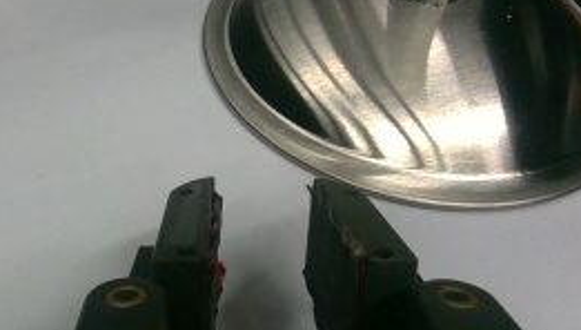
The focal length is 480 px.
Not the pixel distance, the real one: how far is the spot at (495,32) from the spot at (426,101) in inches? -> 1.7 inches
Can you estimate how far the spot at (568,322) is from the spot at (254,152) in inches? -> 3.5 inches
What's the camera depth reading for the spot at (426,101) in inches? -> 6.2 inches
Which of the two, the spot at (495,32) or the spot at (308,322), is further from the camera? -> the spot at (495,32)
distance camera the spot at (65,56)
In inches, please. -> 6.5 inches
